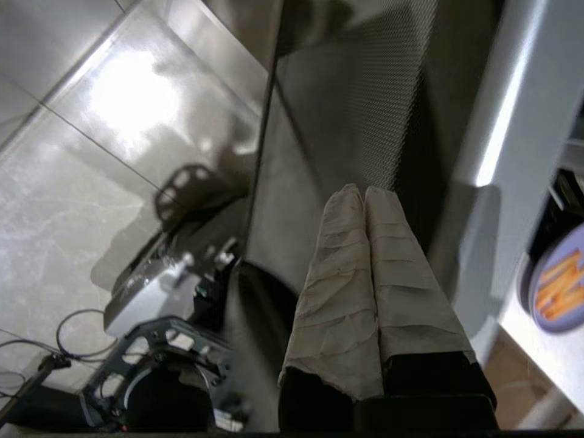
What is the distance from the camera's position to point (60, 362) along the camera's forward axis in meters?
1.34

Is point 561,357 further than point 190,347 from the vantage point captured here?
Yes

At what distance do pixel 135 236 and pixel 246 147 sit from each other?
428 millimetres

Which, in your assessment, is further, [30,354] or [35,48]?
[30,354]

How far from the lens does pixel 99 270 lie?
125.1 cm

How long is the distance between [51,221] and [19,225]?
76mm

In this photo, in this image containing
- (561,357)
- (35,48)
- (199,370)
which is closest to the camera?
(199,370)

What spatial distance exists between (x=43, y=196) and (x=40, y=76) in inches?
12.34

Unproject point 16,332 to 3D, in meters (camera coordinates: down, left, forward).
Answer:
(0.344, 0.830, 1.262)

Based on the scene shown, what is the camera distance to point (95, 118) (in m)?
1.09

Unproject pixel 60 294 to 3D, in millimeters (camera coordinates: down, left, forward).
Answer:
(227, 695, 1250)

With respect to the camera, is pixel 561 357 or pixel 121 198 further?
pixel 121 198

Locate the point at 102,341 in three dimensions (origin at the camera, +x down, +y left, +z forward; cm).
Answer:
(39.7, 61.0, 132.8)

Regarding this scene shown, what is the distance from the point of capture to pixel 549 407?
88.1 centimetres

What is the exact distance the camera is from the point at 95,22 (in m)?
1.01

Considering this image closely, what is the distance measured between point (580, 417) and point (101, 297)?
1.33 metres

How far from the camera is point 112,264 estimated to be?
1.25 m

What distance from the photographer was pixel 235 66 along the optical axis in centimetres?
111.4

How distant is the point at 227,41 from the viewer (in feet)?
3.56

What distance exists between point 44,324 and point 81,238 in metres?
0.32

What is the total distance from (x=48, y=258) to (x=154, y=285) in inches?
16.46

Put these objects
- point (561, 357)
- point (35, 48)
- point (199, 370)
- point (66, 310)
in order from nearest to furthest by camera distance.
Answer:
point (199, 370) < point (561, 357) < point (35, 48) < point (66, 310)

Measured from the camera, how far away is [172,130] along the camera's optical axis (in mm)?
1145
